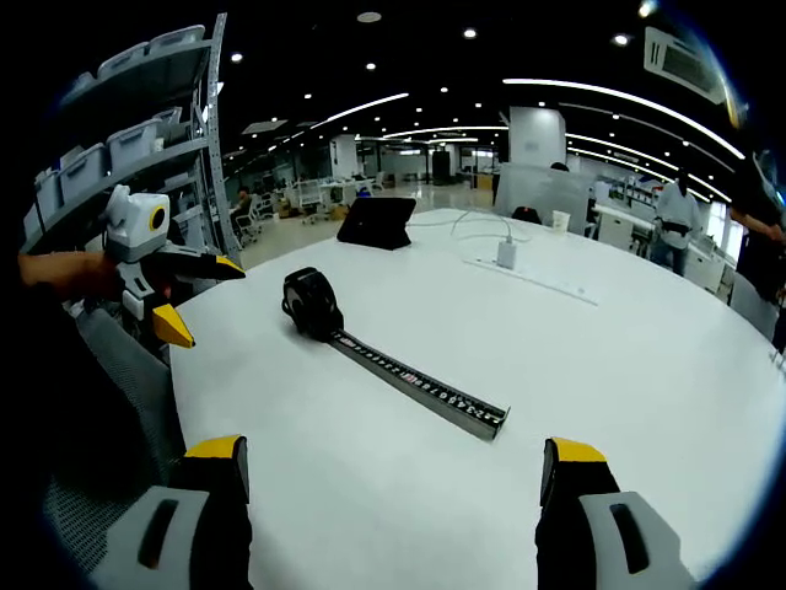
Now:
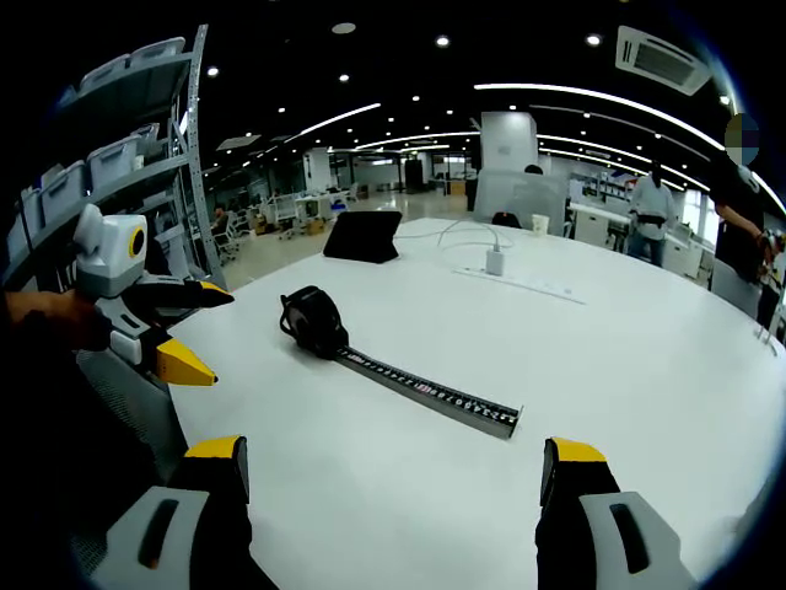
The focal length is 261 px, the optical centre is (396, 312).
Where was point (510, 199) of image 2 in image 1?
[533, 195]
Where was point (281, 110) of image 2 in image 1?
[308, 96]
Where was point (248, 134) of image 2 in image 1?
[274, 119]
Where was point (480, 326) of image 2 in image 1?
[482, 319]
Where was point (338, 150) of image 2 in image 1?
[365, 138]
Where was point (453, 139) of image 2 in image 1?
[482, 133]
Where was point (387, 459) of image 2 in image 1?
[360, 446]
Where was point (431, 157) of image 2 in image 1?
[459, 150]
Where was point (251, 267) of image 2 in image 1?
[272, 249]
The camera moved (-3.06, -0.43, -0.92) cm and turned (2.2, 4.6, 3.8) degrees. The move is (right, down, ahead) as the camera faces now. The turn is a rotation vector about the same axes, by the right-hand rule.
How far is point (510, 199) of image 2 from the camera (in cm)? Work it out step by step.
Match in image 1: (533, 195)
Lens distortion: too large to triangulate
Estimated depth ≈ 104.7 cm
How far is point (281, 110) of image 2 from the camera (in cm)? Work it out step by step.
Match in image 1: (308, 96)
Lens distortion: too large to triangulate
Estimated depth ≈ 310.9 cm
